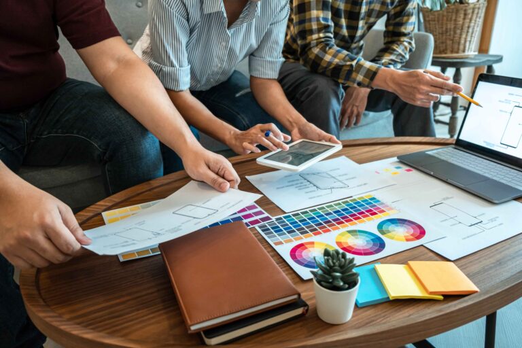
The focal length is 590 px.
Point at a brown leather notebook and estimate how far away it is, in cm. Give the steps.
Position in the image: (223, 276)
Edges: (165, 264), (298, 292)
Size in pixels = √((298 − 165)² + (292 − 264)²) = 136 px
Real size ≈ 17.4 cm
Distance from the camera = focal length × real size ÷ size in pixels = 590 × 17.4 ÷ 136 = 75.5 cm
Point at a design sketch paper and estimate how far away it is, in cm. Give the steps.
Position in the image: (168, 219)
Edges: (85, 247), (258, 194)
Size in pixels = √((258 − 85)² + (247 − 194)²) = 181 px
Real size ≈ 27.2 cm
Distance from the camera = focal length × real size ÷ size in pixels = 590 × 27.2 ÷ 181 = 88.7 cm
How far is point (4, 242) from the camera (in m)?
0.797
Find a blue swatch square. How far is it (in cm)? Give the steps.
Position in the image: (370, 287)
Edges: (366, 265), (372, 304)
Size in pixels = √((372 − 366)² + (304 − 265)²) = 39 px
Real size ≈ 5.1 cm
Distance from the camera = focal length × real size ÷ size in pixels = 590 × 5.1 ÷ 39 = 77.2 cm
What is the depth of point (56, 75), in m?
1.323
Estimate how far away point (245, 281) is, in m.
0.744
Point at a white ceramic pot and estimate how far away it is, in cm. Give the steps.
Position in the image: (335, 303)
Edges: (315, 302), (355, 304)
Size in pixels = √((355 − 315)² + (304 − 302)²) = 40 px
Real size ≈ 4.7 cm
Distance from the camera = focal length × real size ÷ size in pixels = 590 × 4.7 ÷ 40 = 69.3 cm
